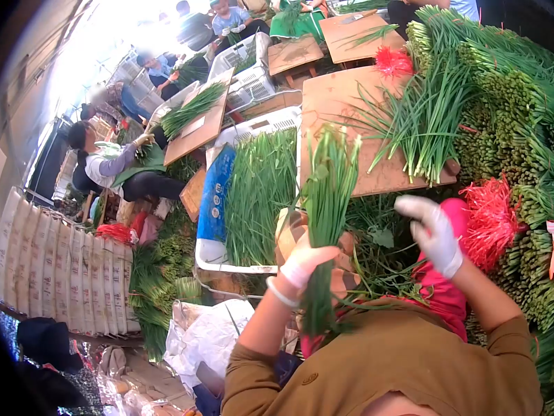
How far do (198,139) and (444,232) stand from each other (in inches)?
41.20

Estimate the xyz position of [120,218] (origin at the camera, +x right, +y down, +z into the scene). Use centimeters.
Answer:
(-137.5, 8.6, 148.4)

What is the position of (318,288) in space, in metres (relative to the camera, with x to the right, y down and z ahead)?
(0.074, 0.151, 0.374)

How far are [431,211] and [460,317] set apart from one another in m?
0.30

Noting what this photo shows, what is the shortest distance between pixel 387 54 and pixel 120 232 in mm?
1759

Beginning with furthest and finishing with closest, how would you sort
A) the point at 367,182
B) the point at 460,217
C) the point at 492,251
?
the point at 367,182 → the point at 460,217 → the point at 492,251

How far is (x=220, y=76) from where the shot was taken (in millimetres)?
1187

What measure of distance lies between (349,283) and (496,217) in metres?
0.39

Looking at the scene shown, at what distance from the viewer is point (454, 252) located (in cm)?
25.3

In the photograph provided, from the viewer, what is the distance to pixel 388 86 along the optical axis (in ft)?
2.02

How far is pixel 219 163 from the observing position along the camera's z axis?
995mm

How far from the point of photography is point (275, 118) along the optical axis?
0.93 m

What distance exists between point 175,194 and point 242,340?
1.16 meters

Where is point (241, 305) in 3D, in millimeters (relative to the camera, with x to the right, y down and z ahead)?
(-132, 339, 684)

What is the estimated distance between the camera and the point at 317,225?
0.36 metres

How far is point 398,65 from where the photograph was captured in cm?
58.6

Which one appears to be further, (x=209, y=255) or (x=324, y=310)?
(x=209, y=255)

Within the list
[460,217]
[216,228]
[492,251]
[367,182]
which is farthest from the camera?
[216,228]

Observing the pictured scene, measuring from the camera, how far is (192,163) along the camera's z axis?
4.355 ft

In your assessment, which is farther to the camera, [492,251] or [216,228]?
[216,228]

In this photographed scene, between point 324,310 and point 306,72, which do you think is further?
point 306,72

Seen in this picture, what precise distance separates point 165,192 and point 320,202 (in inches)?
48.11

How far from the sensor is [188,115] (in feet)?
3.56
